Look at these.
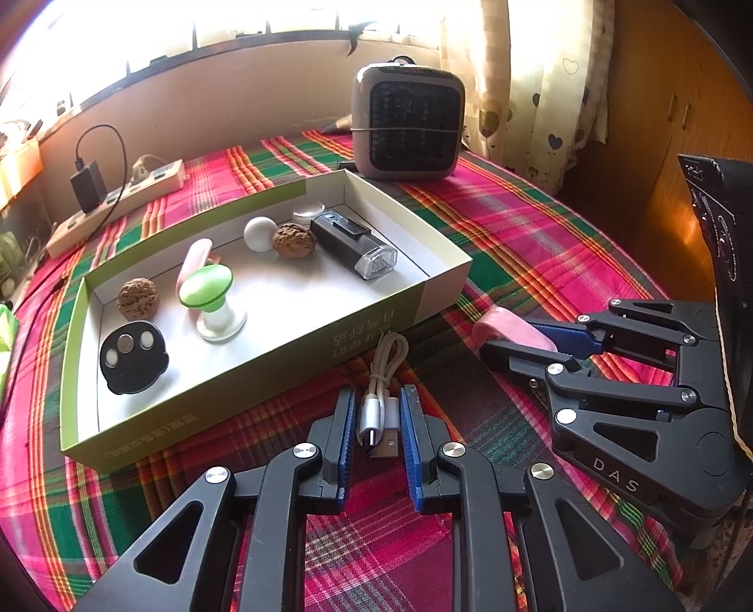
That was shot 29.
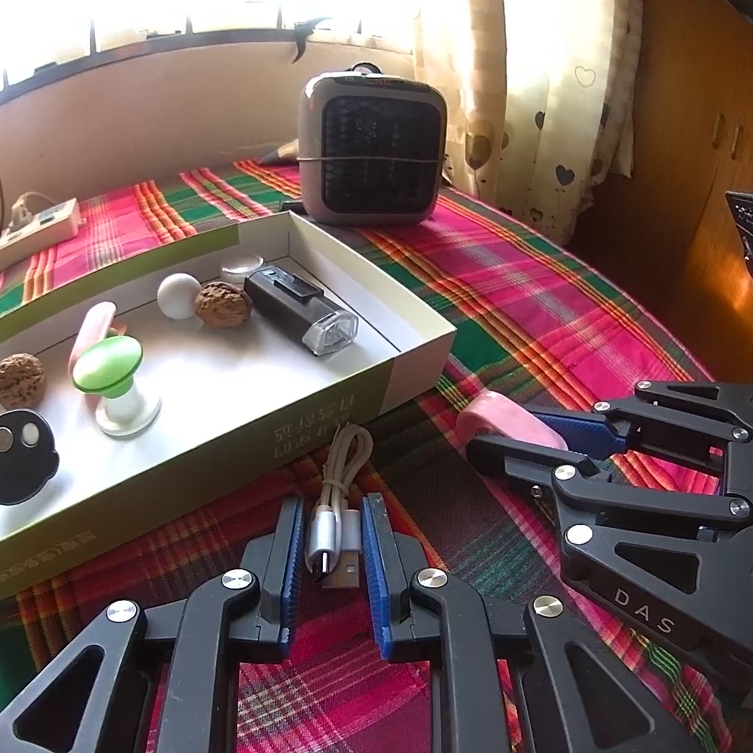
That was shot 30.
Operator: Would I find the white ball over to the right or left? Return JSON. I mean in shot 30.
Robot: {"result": "left"}
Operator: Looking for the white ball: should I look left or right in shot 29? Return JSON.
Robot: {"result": "left"}
